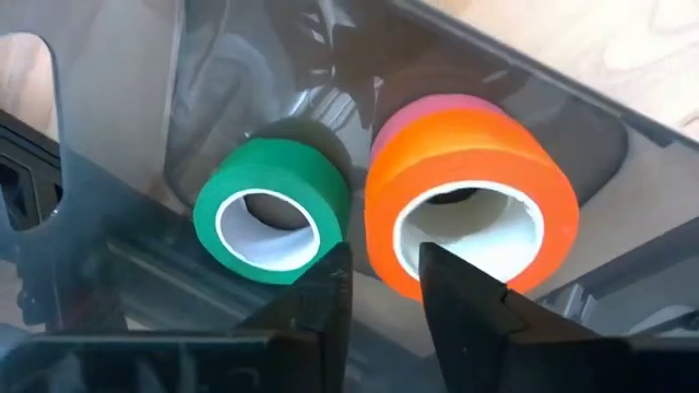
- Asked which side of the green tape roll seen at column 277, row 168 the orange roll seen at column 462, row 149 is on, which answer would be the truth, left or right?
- Right.
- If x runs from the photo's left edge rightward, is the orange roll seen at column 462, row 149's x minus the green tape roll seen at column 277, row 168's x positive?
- Yes.
